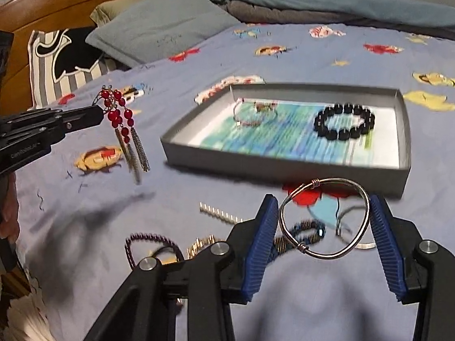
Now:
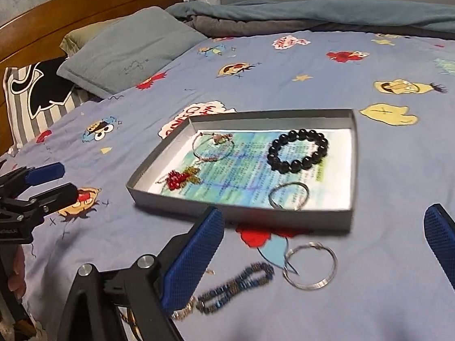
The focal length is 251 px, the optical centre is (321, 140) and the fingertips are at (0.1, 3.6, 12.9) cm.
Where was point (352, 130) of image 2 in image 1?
[397, 108]
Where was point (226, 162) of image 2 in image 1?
[269, 128]
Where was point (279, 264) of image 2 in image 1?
[331, 222]
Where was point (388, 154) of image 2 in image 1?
[431, 132]
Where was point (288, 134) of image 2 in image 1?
[334, 107]
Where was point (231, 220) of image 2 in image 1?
[277, 179]
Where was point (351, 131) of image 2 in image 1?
[396, 109]
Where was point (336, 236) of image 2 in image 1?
[388, 199]
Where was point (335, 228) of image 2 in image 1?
[388, 191]
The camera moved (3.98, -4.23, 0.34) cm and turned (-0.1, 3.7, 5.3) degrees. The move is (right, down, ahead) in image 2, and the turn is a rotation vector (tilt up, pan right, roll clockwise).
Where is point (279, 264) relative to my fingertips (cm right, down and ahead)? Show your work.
Same point in image 1: (331, 222)
Lens distortion: too large to triangulate
Depth by eye ≈ 20.5 cm
Right of the camera ≈ -3.8 cm
Down from the camera ≈ 11.3 cm
From the fingertips = (right, down, depth) − fingertips = (-3.8, 11.3, 20.5) − (0.1, 3.6, 12.9) = (-3.9, 7.7, 7.6) cm
Is that point where the fingertips would close? no
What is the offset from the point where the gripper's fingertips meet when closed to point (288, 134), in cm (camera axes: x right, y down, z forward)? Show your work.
Same point in image 1: (334, 107)
Lens distortion: small
With the camera's turn undone = (334, 107) rotated by (0.1, -3.7, -5.3) degrees = (315, 106)
Disparity in y = 106 − 134 = -28 px
Pixels from centre = 106 − 140 = -34 px
Depth = (focal length × move down − pixels from centre × move ahead) ÷ disparity = (251 × (-4.23) − (-34) × 0.34) ÷ (-28) = (-1061.73 − (-11.56)) ÷ (-28) = -1050.17 ÷ (-28) = 37.5 cm
Right of the camera = (x − centre x) × depth ÷ focal length = (288 − 321) × 37.5 ÷ 251 = -4.9 cm
Down from the camera = (y − centre y) × depth ÷ focal length = (134 − 140) × 37.5 ÷ 251 = -0.9 cm
From the fingertips = (right, down, depth) − fingertips = (-4.9, -0.9, 37.5) − (0.1, 3.6, 12.9) = (-5.0, -4.5, 24.6) cm
Is that point where the fingertips would close? no
